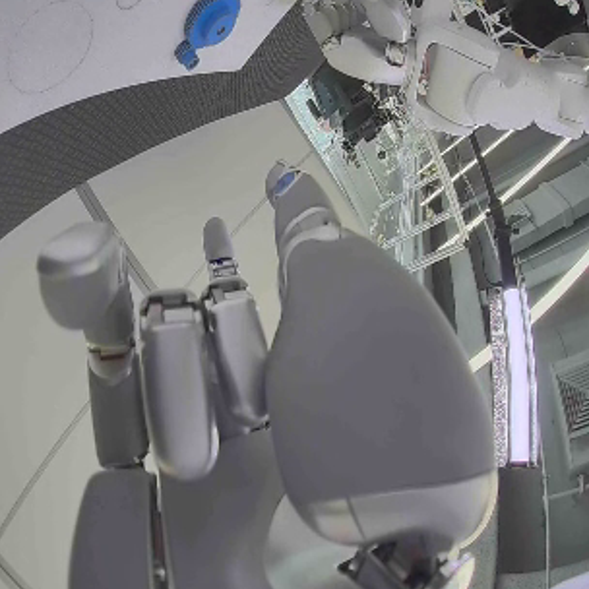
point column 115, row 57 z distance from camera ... 6.1 in
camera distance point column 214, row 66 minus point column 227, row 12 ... 4.6 in
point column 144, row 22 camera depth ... 5.9 in
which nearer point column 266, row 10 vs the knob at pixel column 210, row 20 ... the knob at pixel column 210, row 20
